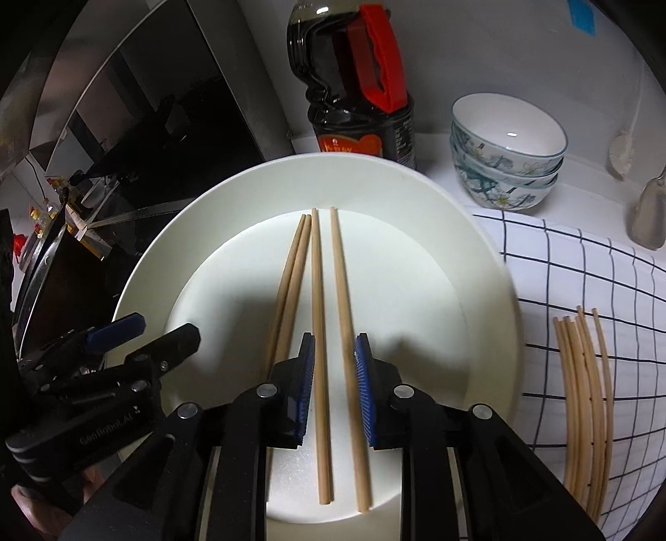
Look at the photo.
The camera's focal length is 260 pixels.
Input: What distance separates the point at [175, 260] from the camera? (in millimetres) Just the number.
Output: 216
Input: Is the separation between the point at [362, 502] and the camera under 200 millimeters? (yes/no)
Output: yes
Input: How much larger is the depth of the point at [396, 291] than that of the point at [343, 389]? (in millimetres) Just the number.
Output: 25
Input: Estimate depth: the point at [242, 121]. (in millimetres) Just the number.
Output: 221
